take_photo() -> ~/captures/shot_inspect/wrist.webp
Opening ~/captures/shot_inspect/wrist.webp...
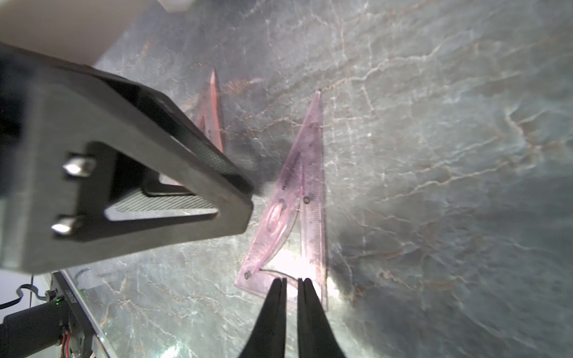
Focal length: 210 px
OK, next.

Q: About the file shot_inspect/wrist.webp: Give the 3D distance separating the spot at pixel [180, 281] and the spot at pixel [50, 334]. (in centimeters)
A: 31.5 centimeters
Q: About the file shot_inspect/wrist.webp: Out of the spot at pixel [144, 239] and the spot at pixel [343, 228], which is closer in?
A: The spot at pixel [144, 239]
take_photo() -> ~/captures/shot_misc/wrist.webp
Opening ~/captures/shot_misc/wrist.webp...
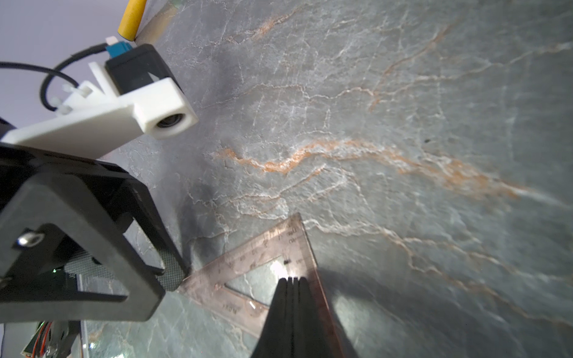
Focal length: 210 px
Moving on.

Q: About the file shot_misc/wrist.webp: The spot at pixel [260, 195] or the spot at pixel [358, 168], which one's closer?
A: The spot at pixel [358, 168]
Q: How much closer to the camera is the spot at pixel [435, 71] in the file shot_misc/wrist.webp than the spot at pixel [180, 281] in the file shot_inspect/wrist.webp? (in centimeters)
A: 9.8 centimeters
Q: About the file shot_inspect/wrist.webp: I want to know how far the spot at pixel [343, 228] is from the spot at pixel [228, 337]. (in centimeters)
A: 11.8 centimeters
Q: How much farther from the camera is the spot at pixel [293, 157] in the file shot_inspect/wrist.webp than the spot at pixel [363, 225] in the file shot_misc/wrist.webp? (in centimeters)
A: 3.3 centimeters
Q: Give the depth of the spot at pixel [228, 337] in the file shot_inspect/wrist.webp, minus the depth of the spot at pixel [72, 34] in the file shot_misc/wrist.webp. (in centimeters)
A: -24.3 centimeters
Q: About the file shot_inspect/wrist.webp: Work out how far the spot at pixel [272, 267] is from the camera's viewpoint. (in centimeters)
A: 13.1 centimeters
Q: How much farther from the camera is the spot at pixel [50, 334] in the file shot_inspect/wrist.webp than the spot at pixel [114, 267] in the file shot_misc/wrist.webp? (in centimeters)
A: 21.1 centimeters
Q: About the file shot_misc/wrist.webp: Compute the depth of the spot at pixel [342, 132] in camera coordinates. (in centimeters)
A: 10.6 centimeters
